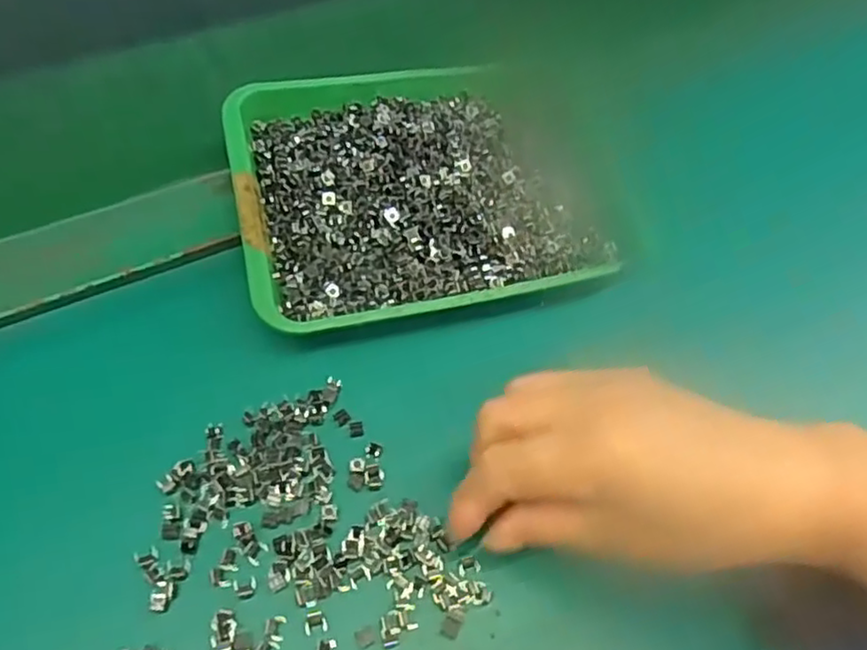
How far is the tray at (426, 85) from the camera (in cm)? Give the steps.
Endpoints: (266, 323), (619, 262)
Real size ~ 20.4 cm
Size in pixels = sqrt((619 - 266)**2 + (323 - 262)**2) = 358 px
Focal length ~ 670 px
Depth = focal length * real size / size in pixels = 670 * 20.4 / 358 = 38.2 cm
